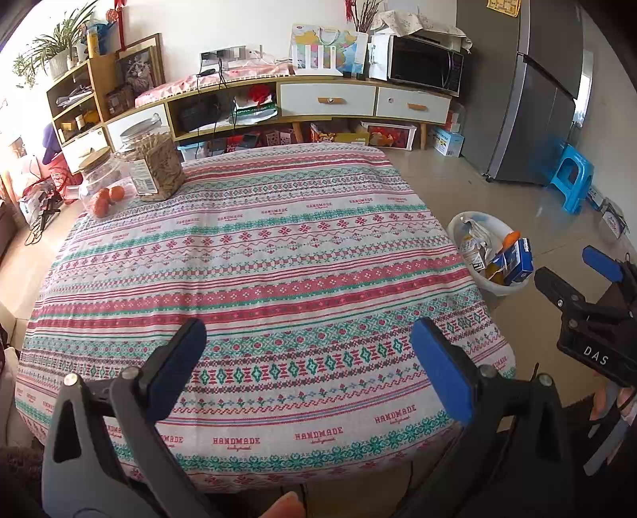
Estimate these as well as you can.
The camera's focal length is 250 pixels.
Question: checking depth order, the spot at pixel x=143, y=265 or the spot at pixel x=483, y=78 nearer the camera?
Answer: The spot at pixel x=143, y=265.

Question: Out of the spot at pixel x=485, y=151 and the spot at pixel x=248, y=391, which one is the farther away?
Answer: The spot at pixel x=485, y=151.

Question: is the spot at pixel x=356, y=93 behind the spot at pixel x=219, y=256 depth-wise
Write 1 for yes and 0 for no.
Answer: 1

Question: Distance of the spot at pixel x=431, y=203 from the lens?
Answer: Around 932 millimetres.

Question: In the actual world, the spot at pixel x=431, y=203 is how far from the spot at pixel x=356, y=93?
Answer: Around 634 millimetres.

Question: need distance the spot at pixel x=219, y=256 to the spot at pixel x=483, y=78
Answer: Around 1583 millimetres.

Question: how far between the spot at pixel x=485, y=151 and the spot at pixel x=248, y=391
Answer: Around 1566 millimetres.

